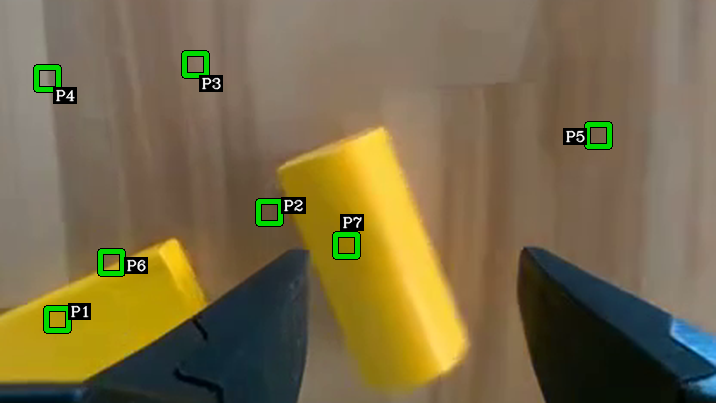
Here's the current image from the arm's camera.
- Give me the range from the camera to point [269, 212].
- It's about 0.16 meters away.
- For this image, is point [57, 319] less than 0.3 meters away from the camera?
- yes
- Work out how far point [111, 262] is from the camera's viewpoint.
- Depth: 0.16 meters.
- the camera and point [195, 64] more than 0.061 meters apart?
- yes
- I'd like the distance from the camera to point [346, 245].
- Roughly 0.13 meters from the viewpoint.
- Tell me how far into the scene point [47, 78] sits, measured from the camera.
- Its depth is about 0.15 meters.
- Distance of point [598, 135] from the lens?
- That's 0.16 meters.
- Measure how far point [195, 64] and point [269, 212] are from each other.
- They're about 0.04 meters apart.
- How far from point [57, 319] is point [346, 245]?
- About 0.08 meters apart.
